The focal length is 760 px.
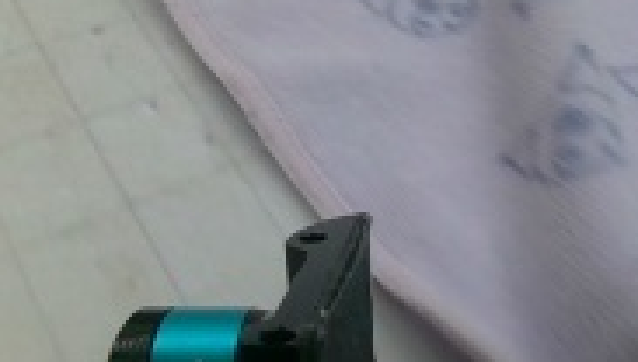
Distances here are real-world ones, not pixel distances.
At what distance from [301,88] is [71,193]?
0.049 m

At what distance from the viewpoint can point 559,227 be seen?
135 millimetres

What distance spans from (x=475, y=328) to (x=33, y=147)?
0.088 metres

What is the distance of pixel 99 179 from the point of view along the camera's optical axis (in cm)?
14.7

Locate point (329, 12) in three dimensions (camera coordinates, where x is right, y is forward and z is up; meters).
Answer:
(0.003, 0.179, 0.038)

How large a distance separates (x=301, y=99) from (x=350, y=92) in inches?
0.40

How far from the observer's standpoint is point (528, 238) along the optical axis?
137 mm

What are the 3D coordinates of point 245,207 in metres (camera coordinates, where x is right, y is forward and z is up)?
(-0.013, 0.143, -0.005)

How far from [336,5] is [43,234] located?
0.082m

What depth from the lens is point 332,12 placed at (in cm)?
17.9

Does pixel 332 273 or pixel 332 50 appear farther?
pixel 332 50

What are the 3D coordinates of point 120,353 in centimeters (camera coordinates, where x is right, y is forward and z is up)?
(-1.9, 7.9, -1.7)

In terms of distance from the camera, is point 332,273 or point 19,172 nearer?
point 332,273

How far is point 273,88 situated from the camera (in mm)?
163

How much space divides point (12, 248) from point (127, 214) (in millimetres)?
19

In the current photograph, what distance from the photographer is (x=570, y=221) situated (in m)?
0.134

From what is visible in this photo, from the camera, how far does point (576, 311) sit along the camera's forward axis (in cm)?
12.2

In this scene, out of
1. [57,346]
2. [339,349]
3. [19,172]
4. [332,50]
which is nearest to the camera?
[339,349]

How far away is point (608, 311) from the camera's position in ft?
0.393

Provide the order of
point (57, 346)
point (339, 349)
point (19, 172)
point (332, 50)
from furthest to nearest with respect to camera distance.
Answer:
point (332, 50), point (19, 172), point (57, 346), point (339, 349)

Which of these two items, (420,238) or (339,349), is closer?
(339,349)

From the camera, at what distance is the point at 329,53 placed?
0.170 metres
